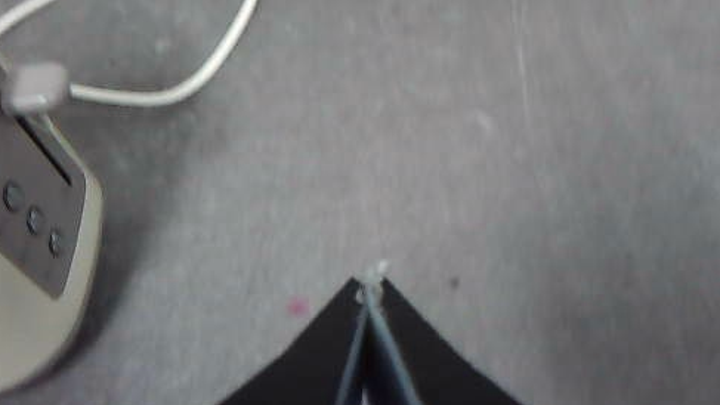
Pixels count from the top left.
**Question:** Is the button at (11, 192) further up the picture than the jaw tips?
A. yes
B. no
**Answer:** A

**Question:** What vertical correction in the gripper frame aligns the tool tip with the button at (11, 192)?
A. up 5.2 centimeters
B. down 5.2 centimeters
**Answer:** B

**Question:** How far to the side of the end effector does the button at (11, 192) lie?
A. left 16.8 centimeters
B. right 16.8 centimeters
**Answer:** A

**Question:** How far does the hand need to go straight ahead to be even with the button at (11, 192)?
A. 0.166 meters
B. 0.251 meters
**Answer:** A

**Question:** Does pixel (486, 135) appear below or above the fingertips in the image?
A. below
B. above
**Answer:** B

